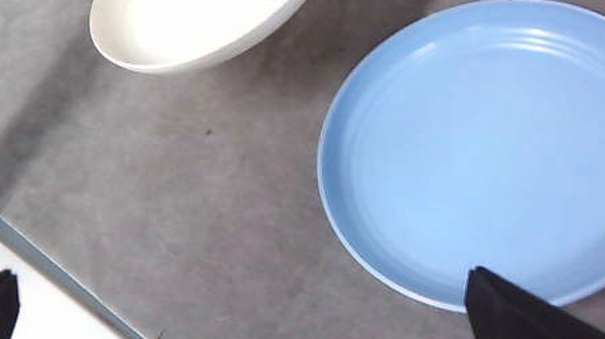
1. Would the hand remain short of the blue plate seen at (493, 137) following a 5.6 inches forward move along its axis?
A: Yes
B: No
A
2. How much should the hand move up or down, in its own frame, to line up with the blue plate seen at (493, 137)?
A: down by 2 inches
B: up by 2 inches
A
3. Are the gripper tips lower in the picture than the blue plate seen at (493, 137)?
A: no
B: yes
B
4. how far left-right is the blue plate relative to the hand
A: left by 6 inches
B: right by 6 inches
B
